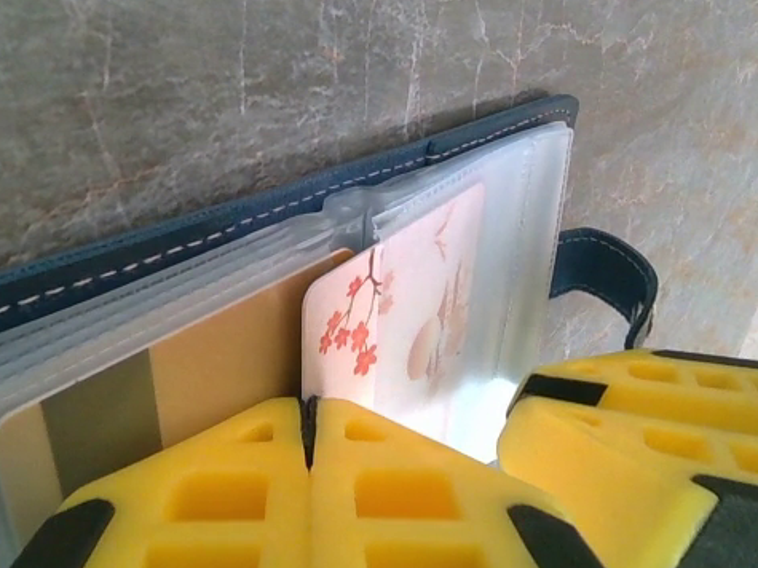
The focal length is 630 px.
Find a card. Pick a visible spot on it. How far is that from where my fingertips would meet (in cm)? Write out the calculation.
Where the fingertips would meet: at (308, 433), depth ≈ 9.4 cm
Card: at (235, 359), depth ≈ 8.2 cm
Ahead = object depth - fingertip depth = 8.2 - 9.4 = -1.2 cm
Right of the fingertips ≈ -1.0 cm
Down from the fingertips ≈ -1.4 cm
Total distance = √(ahead² + right² + down²) = √((-1.2)² + (-1.0)² + (-1.4)²) = 2.1 cm
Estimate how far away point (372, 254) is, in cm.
9.4
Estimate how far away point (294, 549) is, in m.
0.056
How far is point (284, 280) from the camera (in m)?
0.084
